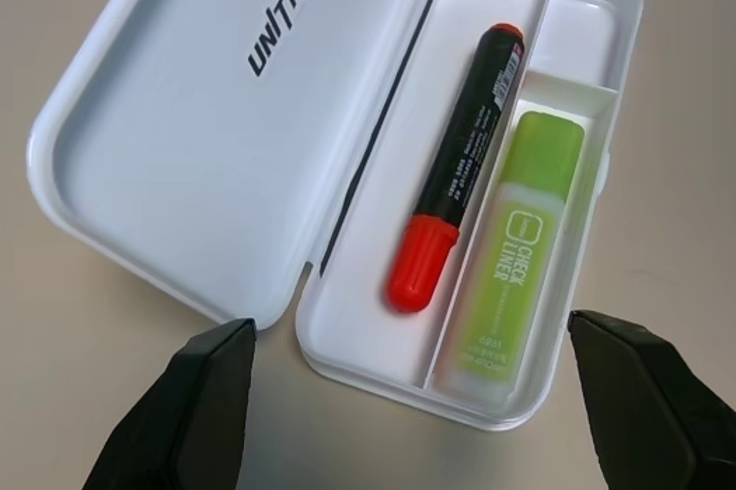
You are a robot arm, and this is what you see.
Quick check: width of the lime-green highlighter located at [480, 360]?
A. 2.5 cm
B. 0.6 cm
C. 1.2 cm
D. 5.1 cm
A. 2.5 cm
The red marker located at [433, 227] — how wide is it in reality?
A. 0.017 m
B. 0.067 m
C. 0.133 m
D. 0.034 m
A. 0.017 m
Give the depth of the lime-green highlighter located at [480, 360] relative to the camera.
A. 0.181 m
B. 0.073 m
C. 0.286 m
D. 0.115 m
A. 0.181 m
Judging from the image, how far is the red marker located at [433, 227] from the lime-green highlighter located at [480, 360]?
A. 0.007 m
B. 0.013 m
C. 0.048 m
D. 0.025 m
C. 0.048 m
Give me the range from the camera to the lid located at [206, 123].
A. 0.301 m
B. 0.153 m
B. 0.153 m
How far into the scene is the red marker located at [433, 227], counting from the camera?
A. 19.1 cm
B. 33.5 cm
A. 19.1 cm
